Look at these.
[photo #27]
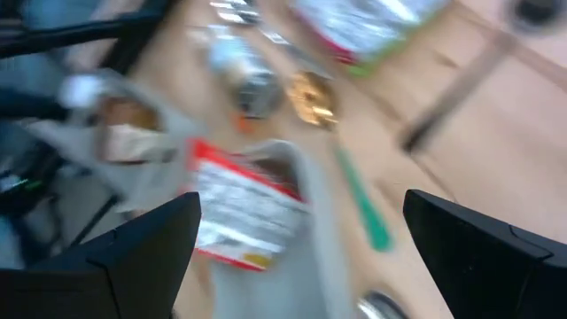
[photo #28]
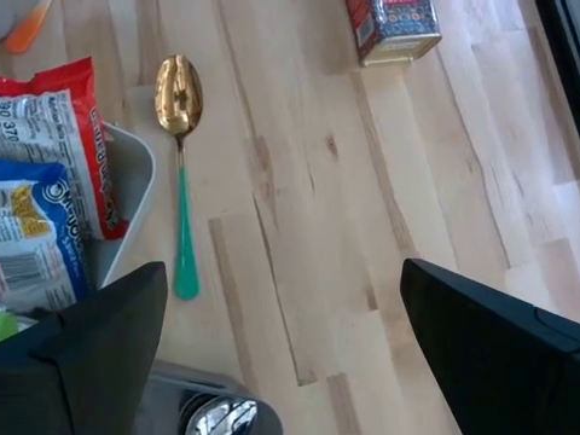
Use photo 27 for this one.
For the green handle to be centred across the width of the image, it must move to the left.
